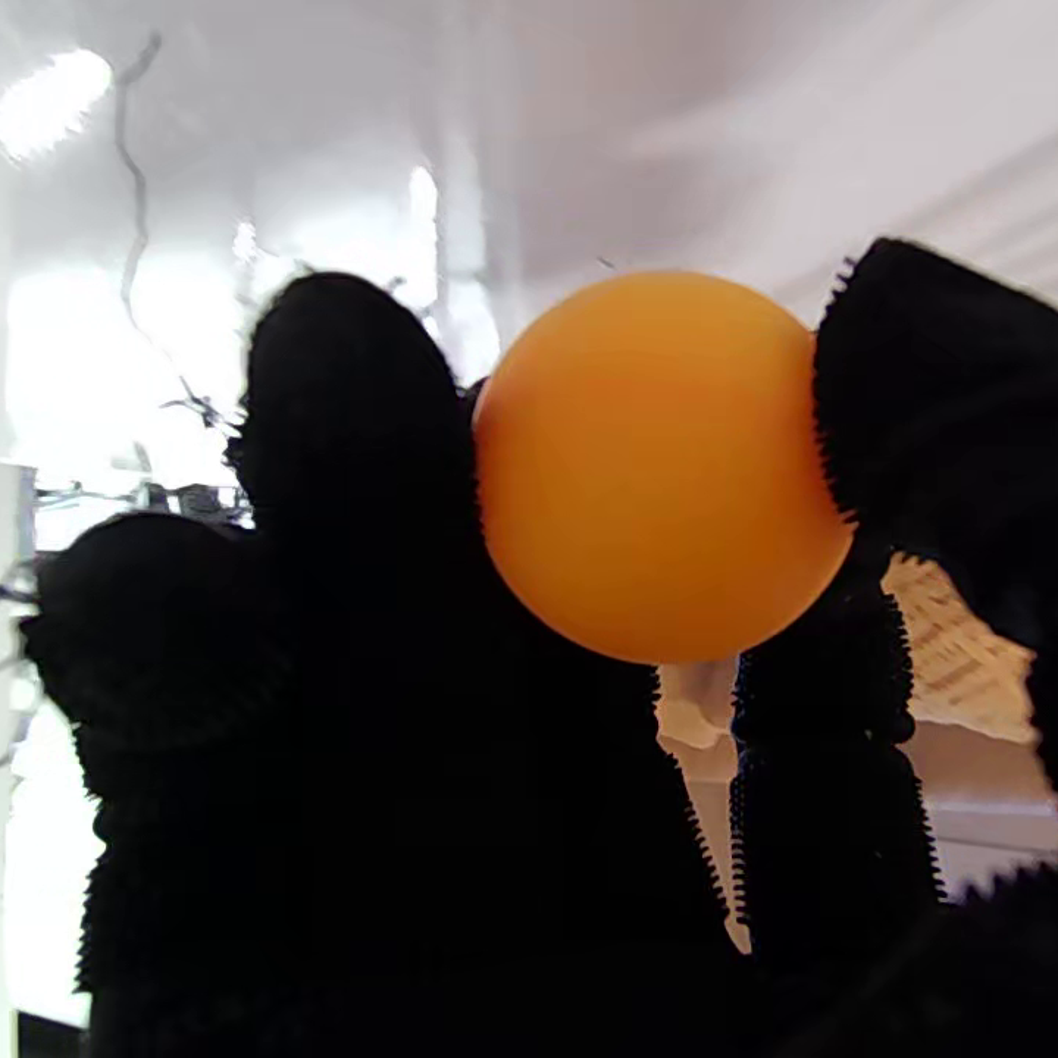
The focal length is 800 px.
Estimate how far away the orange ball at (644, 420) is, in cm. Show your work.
Real size ~ 4.5 cm
Endpoints: (616, 278), (693, 660)
Apparent size = sqrt((693 - 616)**2 + (660 - 278)**2) = 390 px
Distance from the camera = focal length * real size / apparent size = 800 * 4.5 / 390 = 9.2 cm
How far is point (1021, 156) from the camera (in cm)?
12.7
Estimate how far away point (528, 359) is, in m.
0.093
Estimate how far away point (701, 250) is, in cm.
15.5
